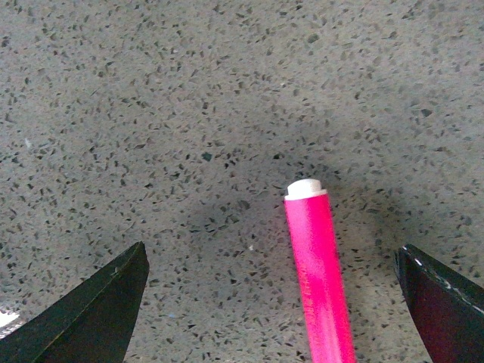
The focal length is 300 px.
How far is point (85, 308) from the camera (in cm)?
6.8
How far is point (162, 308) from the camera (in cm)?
11.9
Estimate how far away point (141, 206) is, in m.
0.119
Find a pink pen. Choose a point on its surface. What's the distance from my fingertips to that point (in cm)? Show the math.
Where the fingertips would meet: pixel (266, 252), depth ~ 10.0 cm
Pink pen: pixel (308, 211), depth ~ 9.9 cm
Forward = object depth - fingertip depth = 9.9 - 10.0 = -0.1 cm
Right of the fingertips ~ 1.4 cm
Down from the fingertips ~ -1.4 cm
Distance = sqrt(forward**2 + right**2 + down**2) = sqrt((-0.1)**2 + 1.4**2 + (-1.4)**2) = 2.0 cm
